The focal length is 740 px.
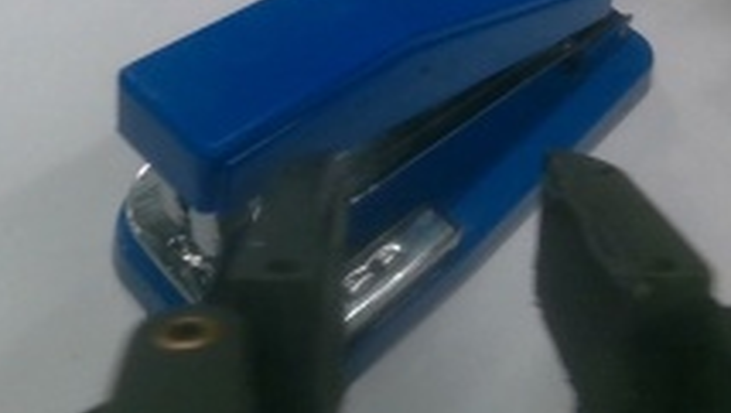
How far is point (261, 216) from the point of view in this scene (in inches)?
3.26

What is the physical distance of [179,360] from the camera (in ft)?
0.222

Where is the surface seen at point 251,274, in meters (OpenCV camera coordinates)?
(-0.011, 0.007, 0.073)

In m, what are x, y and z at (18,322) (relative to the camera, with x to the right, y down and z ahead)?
(-0.065, 0.022, 0.140)

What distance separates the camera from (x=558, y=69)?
16.8cm

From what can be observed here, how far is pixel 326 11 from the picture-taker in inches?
4.54

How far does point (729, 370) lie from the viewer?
0.217 ft

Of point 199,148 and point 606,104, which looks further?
point 606,104

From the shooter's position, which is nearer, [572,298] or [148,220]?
[572,298]

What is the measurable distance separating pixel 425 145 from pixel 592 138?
52 mm

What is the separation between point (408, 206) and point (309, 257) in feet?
0.224

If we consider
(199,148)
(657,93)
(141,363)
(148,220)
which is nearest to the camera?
(141,363)

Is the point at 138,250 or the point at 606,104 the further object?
the point at 606,104

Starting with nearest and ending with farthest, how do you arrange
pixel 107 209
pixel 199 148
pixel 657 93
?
1. pixel 199 148
2. pixel 107 209
3. pixel 657 93

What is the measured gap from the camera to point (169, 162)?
94 mm

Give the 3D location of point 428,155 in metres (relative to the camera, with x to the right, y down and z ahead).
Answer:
(0.012, -0.010, 0.144)

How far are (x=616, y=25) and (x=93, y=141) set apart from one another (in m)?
0.126

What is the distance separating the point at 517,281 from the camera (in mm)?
154

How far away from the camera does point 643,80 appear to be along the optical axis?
18.3 centimetres

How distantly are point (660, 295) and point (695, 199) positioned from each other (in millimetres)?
109

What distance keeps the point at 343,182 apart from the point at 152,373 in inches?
1.54

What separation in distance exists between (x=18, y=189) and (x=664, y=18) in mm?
174

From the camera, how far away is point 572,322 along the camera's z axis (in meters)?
0.088
